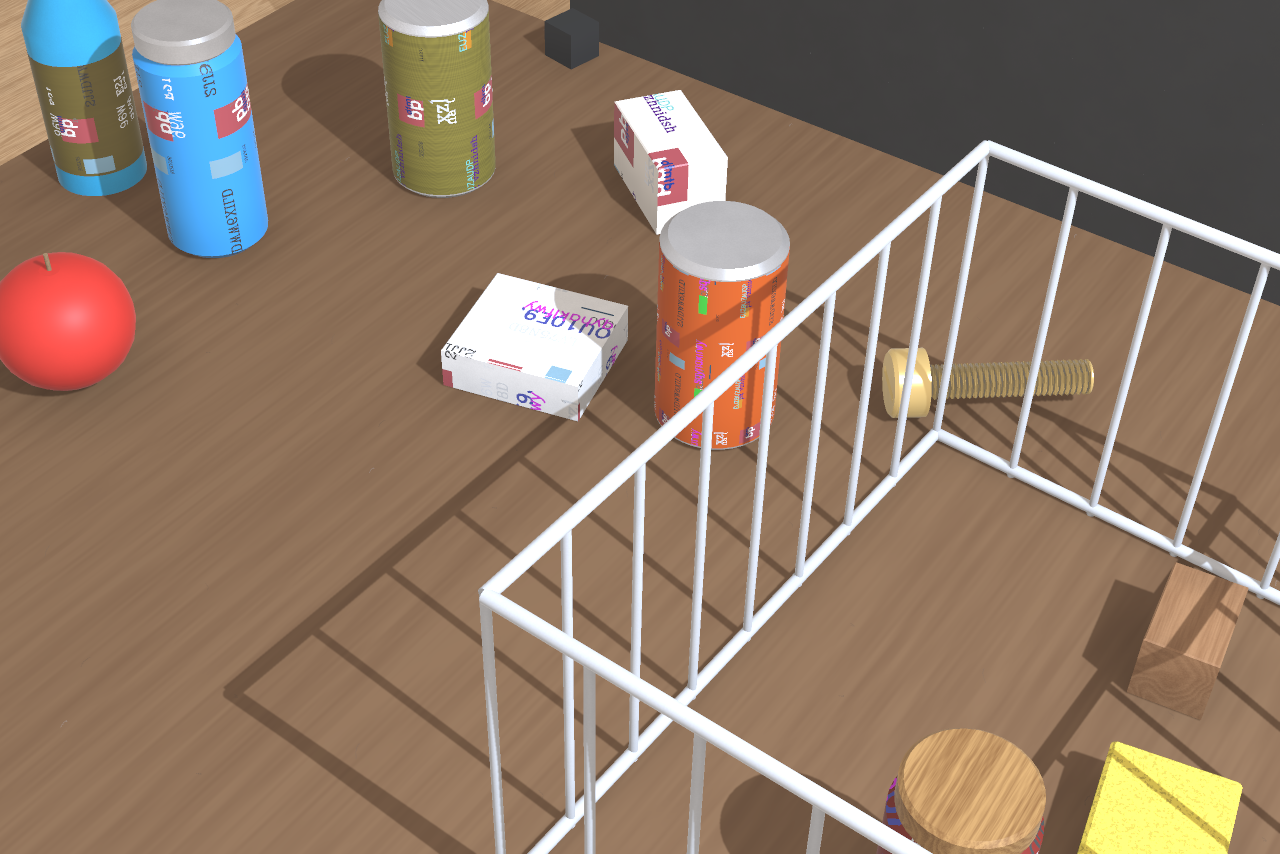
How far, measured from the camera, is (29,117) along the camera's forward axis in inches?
94.23

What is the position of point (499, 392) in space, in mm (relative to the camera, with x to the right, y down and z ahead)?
(-77, -19, 976)

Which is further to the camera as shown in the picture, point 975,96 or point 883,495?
point 975,96

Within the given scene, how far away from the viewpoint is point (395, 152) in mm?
1113

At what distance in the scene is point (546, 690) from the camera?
2.723 ft

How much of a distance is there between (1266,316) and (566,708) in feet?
1.801

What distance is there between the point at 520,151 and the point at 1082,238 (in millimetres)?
364

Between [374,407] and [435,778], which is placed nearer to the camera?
[435,778]

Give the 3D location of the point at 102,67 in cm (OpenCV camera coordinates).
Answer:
(-32.3, -21.6, 106.5)

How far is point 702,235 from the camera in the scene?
0.892 m

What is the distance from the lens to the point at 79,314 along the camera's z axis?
3.071 feet

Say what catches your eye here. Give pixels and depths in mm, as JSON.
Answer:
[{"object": "jar", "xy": [200, 126], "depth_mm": 1003}, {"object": "bolt", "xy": [977, 380], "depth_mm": 963}]

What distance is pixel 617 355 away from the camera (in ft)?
3.307

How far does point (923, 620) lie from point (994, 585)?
0.148ft

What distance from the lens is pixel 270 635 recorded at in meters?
0.852

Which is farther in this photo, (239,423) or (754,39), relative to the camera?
(754,39)

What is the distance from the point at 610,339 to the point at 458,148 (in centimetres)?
19.1

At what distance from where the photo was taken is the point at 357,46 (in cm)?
125.7
